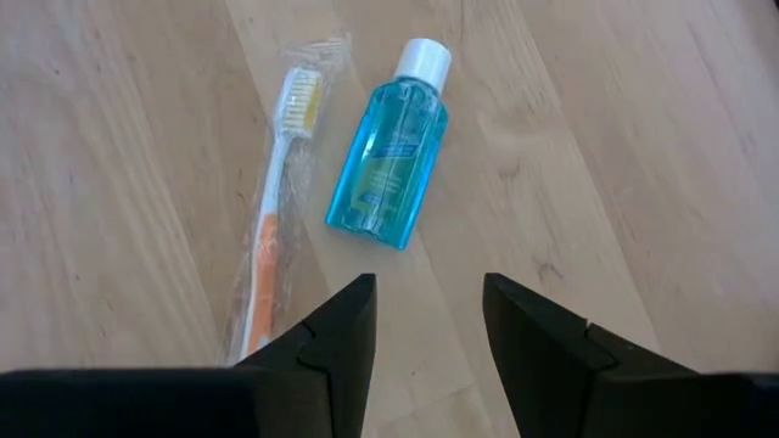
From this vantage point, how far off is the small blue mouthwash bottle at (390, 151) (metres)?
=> It's roughly 0.160 metres from the lens.
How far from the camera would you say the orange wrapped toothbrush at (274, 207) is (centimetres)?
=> It's roughly 16.7 centimetres from the lens.
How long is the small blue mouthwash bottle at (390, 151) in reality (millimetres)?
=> around 90 millimetres
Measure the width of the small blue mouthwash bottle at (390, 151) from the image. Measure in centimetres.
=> About 3.6 centimetres.
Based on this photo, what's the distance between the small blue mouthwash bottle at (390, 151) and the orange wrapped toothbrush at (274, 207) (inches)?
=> Roughly 2.1 inches.
